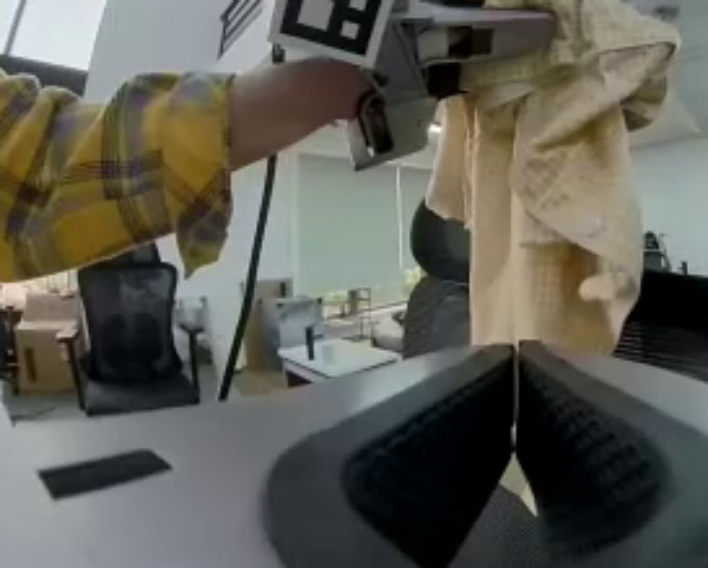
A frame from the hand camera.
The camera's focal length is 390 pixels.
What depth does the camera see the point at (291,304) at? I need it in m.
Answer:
4.474 m
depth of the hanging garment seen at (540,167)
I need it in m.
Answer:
0.237 m
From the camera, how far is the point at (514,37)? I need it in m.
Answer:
0.204 m
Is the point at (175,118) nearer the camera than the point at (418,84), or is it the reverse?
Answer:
the point at (418,84)
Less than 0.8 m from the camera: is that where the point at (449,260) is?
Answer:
yes
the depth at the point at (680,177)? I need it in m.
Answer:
3.962 m
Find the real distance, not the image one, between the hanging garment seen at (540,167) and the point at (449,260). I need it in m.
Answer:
0.273 m
